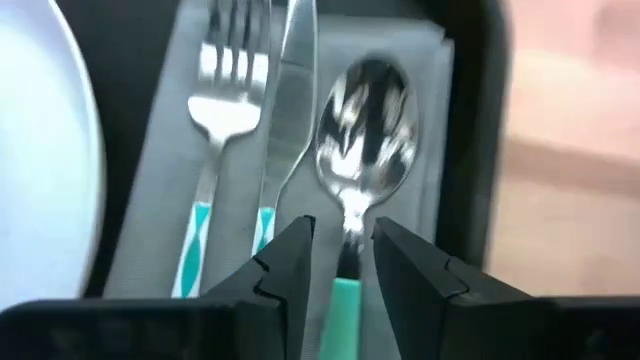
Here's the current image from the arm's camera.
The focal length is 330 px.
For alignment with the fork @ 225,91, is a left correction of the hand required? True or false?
True
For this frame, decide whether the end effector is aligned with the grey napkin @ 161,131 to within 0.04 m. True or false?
False
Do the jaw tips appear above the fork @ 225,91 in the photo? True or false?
False.
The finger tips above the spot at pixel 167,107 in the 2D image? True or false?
False.
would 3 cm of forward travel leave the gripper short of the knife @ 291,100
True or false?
True
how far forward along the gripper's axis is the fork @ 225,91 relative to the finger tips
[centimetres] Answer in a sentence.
Depth-wise, along the approach, the fork @ 225,91 lies in front of the fingers by 4.4 cm.
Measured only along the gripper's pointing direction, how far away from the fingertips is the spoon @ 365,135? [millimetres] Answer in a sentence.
Only counting the approach direction, the spoon @ 365,135 is forward of the fingertip plane by 31 mm.
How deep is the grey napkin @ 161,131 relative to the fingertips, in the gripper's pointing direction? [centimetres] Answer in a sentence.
Measured along the approach axis, the fingertips are short of the grey napkin @ 161,131 by 4.0 cm.
